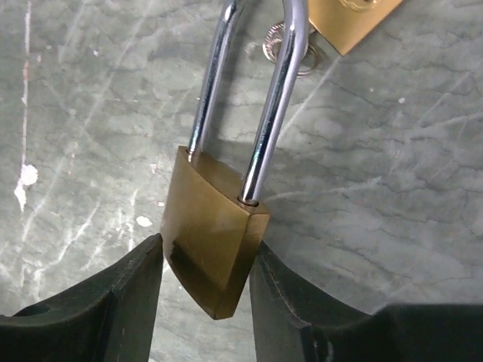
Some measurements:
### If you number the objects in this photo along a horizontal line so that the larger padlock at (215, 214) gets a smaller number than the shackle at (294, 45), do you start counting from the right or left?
Left.

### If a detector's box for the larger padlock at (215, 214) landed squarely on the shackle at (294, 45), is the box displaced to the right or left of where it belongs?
Right.

